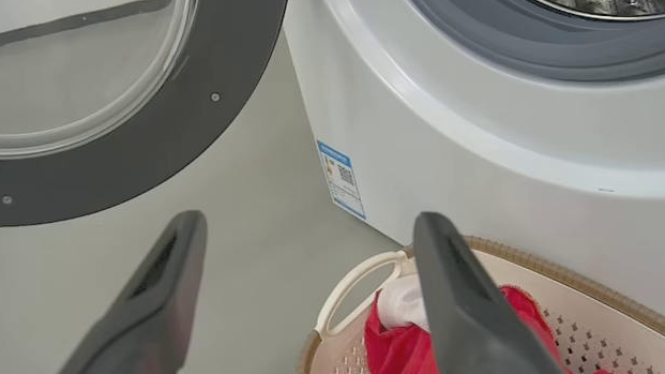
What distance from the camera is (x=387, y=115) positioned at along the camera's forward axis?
1.798 ft

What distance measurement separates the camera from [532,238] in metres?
0.483

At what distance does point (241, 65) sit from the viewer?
1.649 feet

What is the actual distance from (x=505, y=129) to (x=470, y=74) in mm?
56

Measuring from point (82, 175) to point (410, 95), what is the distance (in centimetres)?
32.1

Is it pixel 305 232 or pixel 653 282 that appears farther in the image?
pixel 305 232

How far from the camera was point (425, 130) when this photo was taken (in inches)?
20.12

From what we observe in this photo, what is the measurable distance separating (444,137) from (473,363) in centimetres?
43.2

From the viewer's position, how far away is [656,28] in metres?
0.324

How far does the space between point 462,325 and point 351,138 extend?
558 mm

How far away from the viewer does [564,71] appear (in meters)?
0.387

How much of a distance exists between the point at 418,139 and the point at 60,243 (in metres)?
0.688

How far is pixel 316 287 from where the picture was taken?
70.4 cm

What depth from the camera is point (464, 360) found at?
8.1cm

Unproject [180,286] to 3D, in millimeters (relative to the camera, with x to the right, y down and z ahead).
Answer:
(-26, 17, 88)

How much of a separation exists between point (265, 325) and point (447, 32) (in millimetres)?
422

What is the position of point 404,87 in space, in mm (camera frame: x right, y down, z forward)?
(69, -96, 515)

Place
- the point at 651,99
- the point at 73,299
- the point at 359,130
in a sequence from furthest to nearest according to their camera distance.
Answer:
the point at 73,299 → the point at 359,130 → the point at 651,99

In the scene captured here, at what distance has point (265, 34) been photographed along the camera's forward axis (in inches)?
19.69

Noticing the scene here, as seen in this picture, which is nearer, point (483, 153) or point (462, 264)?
point (462, 264)

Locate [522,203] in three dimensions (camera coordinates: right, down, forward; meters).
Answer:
(0.164, 0.015, 0.468)

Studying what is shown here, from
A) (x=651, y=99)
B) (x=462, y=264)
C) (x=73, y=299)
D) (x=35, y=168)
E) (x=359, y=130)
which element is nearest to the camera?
(x=462, y=264)

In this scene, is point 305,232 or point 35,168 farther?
point 305,232
